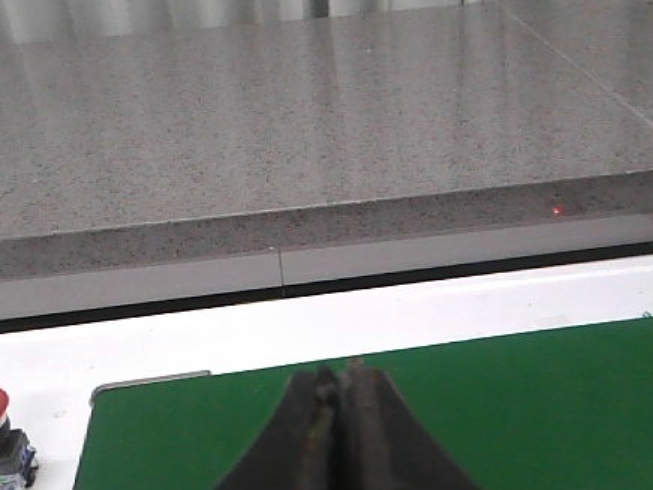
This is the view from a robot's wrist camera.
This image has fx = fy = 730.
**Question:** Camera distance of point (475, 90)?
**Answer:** roughly 85.2 centimeters

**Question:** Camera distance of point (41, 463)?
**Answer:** roughly 53.2 centimeters

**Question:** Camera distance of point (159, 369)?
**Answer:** roughly 61.2 centimeters

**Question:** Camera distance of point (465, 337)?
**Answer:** roughly 61.5 centimeters

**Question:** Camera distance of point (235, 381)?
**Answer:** roughly 48.8 centimeters

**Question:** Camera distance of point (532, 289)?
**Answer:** roughly 66.6 centimeters

